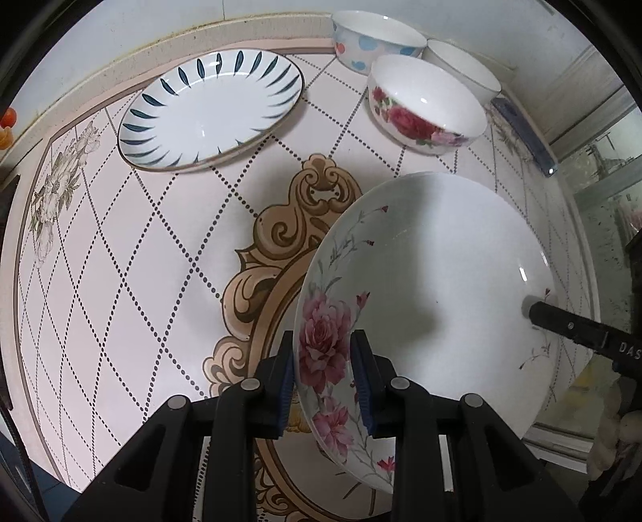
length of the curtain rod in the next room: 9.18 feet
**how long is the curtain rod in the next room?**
the curtain rod in the next room is 9.18 feet long.

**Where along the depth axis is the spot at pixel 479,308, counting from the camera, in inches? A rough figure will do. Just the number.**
6

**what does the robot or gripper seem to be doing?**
handling the large floral plate

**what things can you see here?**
there's a big floral plate, a smaller plate with blue marks, three bowls and black gripper parts, all at a patterned table.

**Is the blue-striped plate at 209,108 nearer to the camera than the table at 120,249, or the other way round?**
table

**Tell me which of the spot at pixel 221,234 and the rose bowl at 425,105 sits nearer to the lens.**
spot at pixel 221,234

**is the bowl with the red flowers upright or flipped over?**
it's upright, with its open side facing up.

